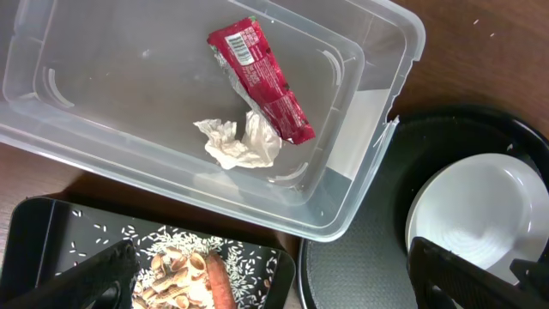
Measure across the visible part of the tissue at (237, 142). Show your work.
Real size ≈ 7.3 cm
Opposite edges: (206, 149), (277, 135)
Apparent size = √((277 - 206)² + (149 - 135)²) = 72 px
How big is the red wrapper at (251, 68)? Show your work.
Real size ≈ 12.8 cm
Opposite edges: (230, 26), (289, 142)
Apparent size = √((289 - 230)² + (142 - 26)²) = 130 px
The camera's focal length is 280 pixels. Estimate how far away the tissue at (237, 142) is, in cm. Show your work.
Distance from the camera = focal length × real size / apparent size = 280 × 7.3 / 72 = 28.4 cm
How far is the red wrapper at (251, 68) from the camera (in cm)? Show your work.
Distance from the camera = focal length × real size / apparent size = 280 × 12.8 / 130 = 27.6 cm
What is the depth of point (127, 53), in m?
0.276
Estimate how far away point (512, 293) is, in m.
0.059
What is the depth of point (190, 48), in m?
0.283
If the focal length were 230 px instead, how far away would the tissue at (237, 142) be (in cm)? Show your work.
Distance from the camera = focal length × real size / apparent size = 230 × 7.3 / 72 = 23.3 cm
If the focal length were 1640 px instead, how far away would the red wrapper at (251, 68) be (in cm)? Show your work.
Distance from the camera = focal length × real size / apparent size = 1640 × 12.8 / 130 = 161.5 cm
